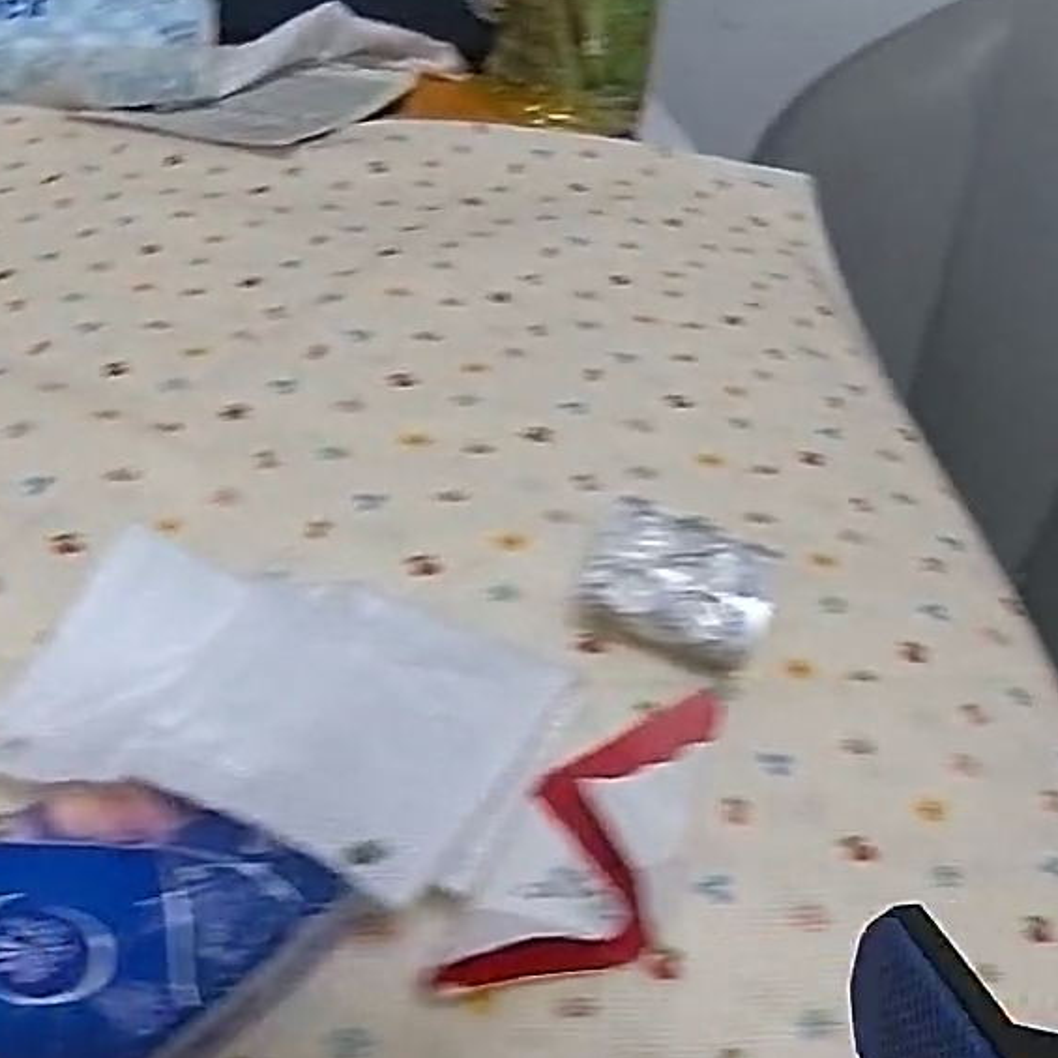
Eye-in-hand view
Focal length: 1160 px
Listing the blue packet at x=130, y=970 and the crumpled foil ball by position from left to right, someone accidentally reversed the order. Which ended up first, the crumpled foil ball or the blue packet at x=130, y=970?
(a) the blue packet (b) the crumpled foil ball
(b) the crumpled foil ball
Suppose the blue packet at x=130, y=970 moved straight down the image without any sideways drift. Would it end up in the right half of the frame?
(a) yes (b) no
(b) no
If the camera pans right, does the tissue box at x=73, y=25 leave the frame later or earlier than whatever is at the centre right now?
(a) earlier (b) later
(a) earlier
